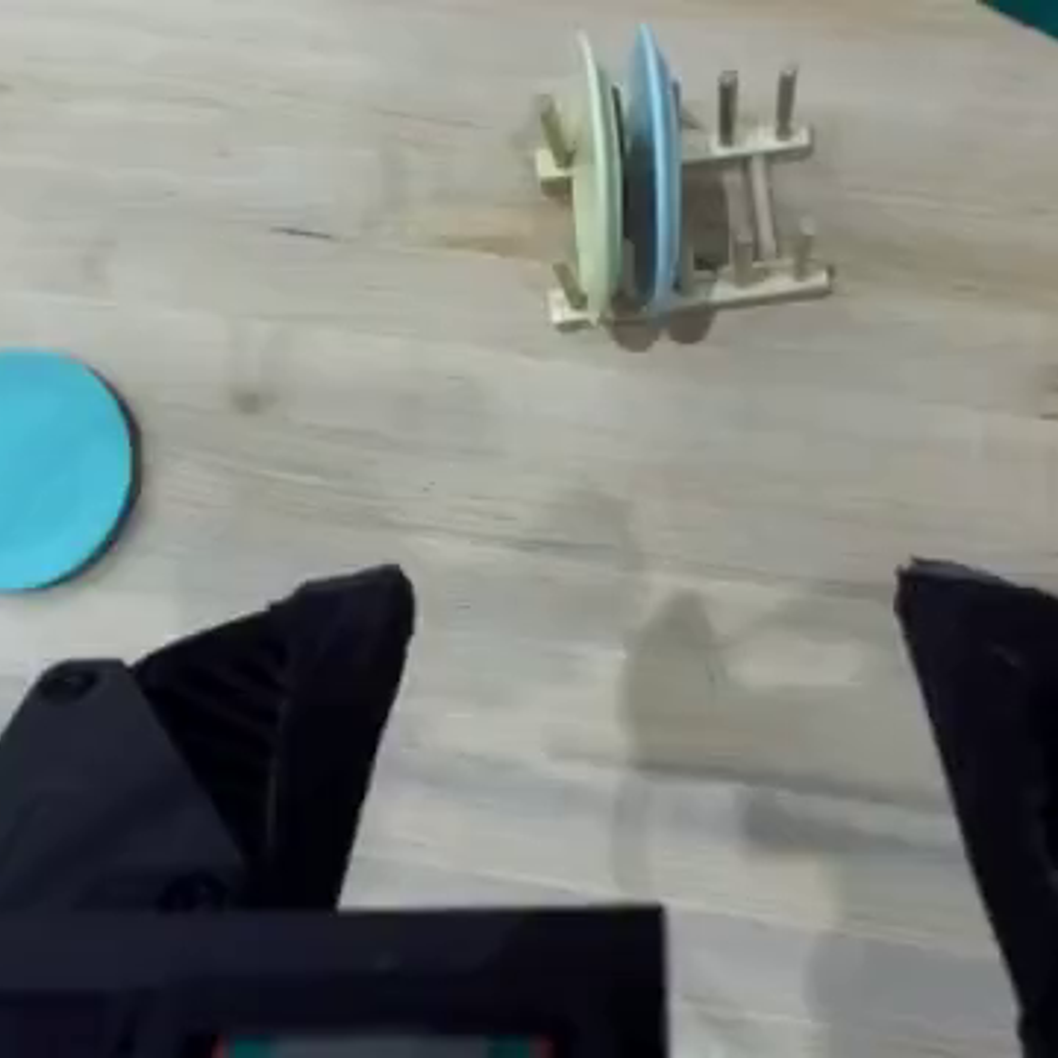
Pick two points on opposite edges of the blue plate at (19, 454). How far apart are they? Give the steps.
Actual size ≈ 11.4 cm
Edge pixels: (16, 351), (16, 589)
Size in the image = 589 − 351 = 238 px
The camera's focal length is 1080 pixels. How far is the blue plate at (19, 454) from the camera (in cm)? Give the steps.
Distance = focal length × actual size / size in the image = 1080 × 11.4 / 238 = 51.7 cm
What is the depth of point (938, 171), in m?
0.500
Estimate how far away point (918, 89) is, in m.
0.505
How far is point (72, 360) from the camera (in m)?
0.511
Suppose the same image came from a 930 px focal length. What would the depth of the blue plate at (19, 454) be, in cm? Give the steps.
Distance = focal length × actual size / size in the image = 930 × 11.4 / 238 = 44.5 cm
